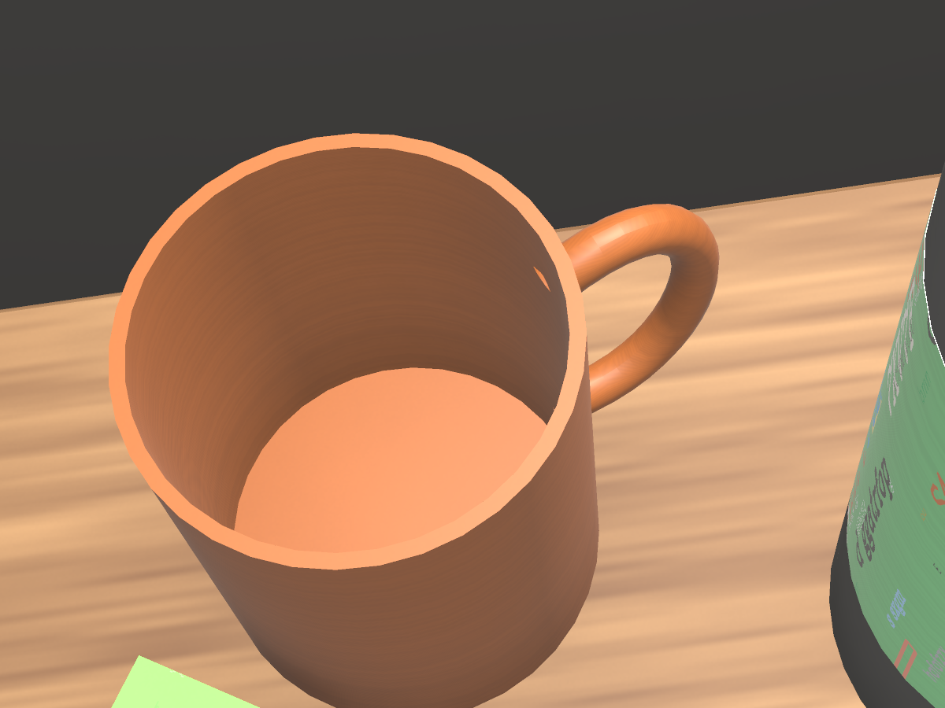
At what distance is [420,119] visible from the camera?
31.50 inches

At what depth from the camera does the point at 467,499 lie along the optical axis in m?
0.43

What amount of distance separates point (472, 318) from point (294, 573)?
0.339ft

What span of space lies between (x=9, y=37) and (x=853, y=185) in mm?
402

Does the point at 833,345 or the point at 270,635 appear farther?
the point at 833,345

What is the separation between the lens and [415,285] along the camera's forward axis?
404mm

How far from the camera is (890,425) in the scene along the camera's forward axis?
314 millimetres

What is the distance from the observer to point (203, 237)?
358 mm

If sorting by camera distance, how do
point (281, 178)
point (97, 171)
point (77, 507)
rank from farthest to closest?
point (97, 171) > point (77, 507) > point (281, 178)

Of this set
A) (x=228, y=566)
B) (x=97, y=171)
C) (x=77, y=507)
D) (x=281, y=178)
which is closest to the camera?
(x=228, y=566)

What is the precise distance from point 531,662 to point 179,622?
0.266 ft

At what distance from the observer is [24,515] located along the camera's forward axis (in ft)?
1.45

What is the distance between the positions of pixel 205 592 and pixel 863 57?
469 mm

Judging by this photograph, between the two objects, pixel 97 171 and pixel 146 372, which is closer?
pixel 146 372

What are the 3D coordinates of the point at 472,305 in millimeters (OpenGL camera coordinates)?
(0, 10, -404)

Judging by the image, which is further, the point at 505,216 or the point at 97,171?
the point at 97,171

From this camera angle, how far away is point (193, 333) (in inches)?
14.79

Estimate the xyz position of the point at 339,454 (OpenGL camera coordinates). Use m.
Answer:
(-0.031, -0.023, -0.436)

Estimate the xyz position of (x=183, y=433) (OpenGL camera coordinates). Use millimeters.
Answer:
(-59, -16, -382)

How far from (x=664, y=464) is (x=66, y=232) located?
0.48m

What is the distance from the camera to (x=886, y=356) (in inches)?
17.30

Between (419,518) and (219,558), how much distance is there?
99mm

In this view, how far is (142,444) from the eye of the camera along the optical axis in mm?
331
